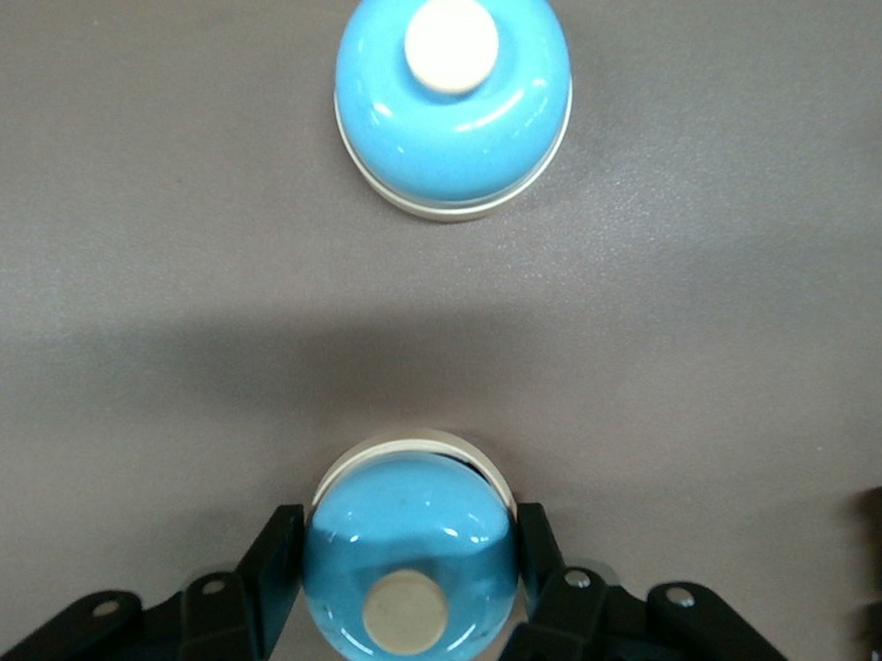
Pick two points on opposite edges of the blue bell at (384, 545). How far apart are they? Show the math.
Physical size ≈ 5.5 cm
Edges: (305, 545), (516, 545)
Size in the image = 516 - 305 = 211 px
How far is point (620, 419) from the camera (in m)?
0.158
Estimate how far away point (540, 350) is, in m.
0.157
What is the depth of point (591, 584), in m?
0.110
